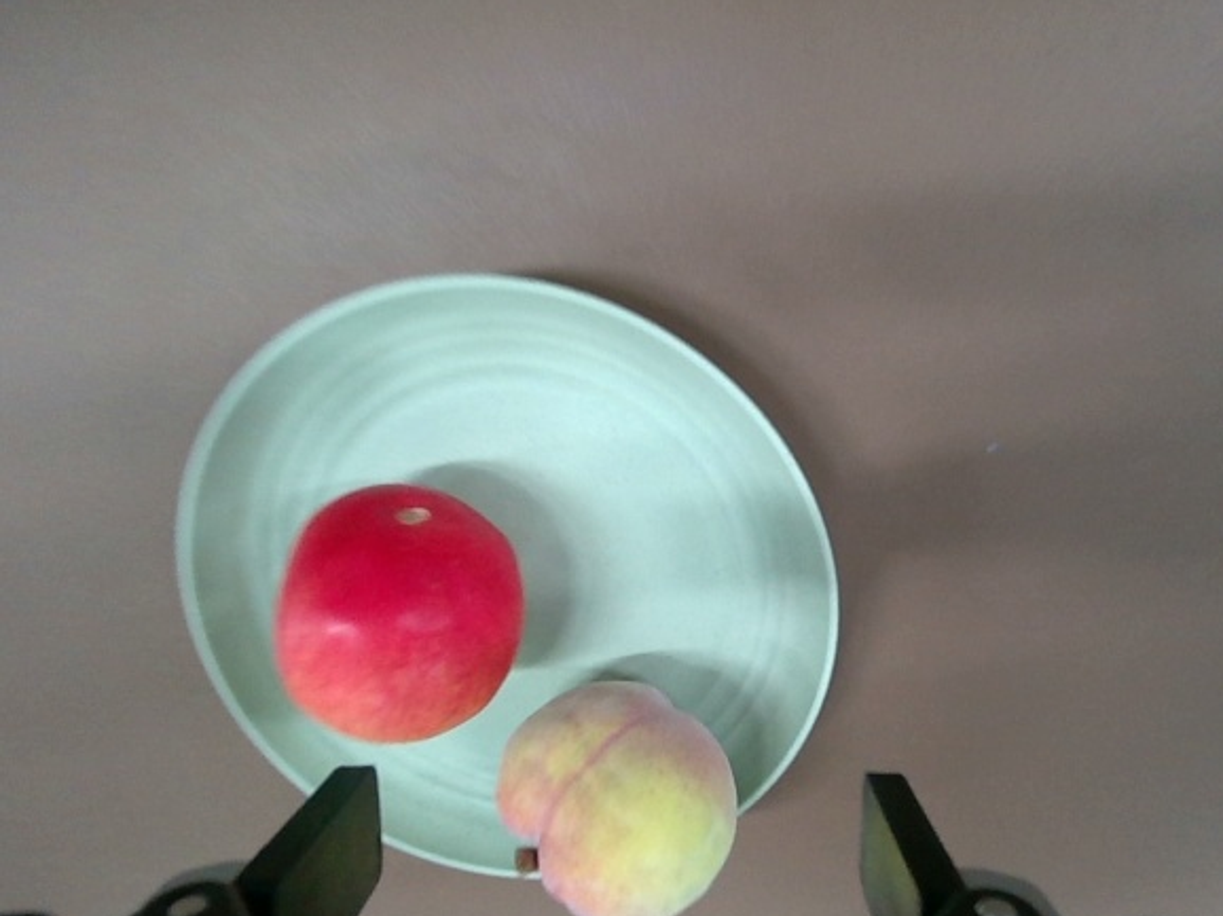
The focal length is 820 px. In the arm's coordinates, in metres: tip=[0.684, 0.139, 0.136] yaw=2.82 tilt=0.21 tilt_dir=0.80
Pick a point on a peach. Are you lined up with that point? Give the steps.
Peach: pixel (618, 807)
Where the gripper would land: (682, 544)
Offset right in the picture ≈ -0.014 m
Offset up in the picture ≈ -0.053 m
Picture right, in the arm's axes = (cos(yaw), sin(yaw)) = (cos(2.82), sin(2.82)) = (-0.949, 0.316)
Picture up, in the arm's axes = (-sin(yaw), cos(yaw)) = (-0.316, -0.949)
Move = offset right × picture right + offset up × picture up = -0.014 × (-0.949, 0.316) + (-0.053) × (-0.316, -0.949) = (0.030, 0.046) m
Target = tip + move = (0.684, 0.139) + (0.030, 0.046) = (0.714, 0.185) m
Distance to move = √(0.030² + 0.046²) = 0.055 m
Lined up (within 0.02 m)? 0.055 ≥ 0.02, so no
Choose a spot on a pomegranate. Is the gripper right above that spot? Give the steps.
Pomegranate: pixel (400, 610)
Where the gripper would land: (682, 544)
Offset right in the picture ≈ -0.076 m
Offset up in the picture ≈ 0.005 m, ignoring height (the point only appears below the landing spot because of the viewpoint)
Picture right, in the arm's axes = (cos(yaw), sin(yaw)) = (cos(2.82), sin(2.82)) = (-0.949, 0.316)
Picture up, in the arm's axes = (-sin(yaw), cos(yaw)) = (-0.316, -0.949)
Move = offset right × picture right + offset up × picture up = -0.076 × (-0.949, 0.316) + 0.005 × (-0.316, -0.949) = (0.071, -0.029) m
Target = tip + move = (0.684, 0.139) + (0.071, -0.029) = (0.755, 0.110) m
Distance to move = √(0.071² + (-0.029)²) = 0.077 m
Lined up (within 0.02 m)? 0.077 ≥ 0.02, so no
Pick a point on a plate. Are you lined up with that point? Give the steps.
Plate: pixel (635, 489)
Where the gripper would land: (682, 544)
Offset right in the picture ≈ -0.016 m
Offset up in the picture ≈ 0.021 m
Picture right, in the arm's axes = (cos(yaw), sin(yaw)) = (cos(2.82), sin(2.82)) = (-0.949, 0.316)
Picture up, in the arm's axes = (-sin(yaw), cos(yaw)) = (-0.316, -0.949)
Move = offset right × picture right + offset up × picture up = -0.016 × (-0.949, 0.316) + 0.021 × (-0.316, -0.949) = (0.009, -0.025) m
Target = tip + move = (0.684, 0.139) + (0.009, -0.025) = (0.693, 0.114) m
Distance to move = √(0.009² + (-0.025)²) = 0.027 m
Lined up (within 0.02 m)? 0.027 ≥ 0.02, so no
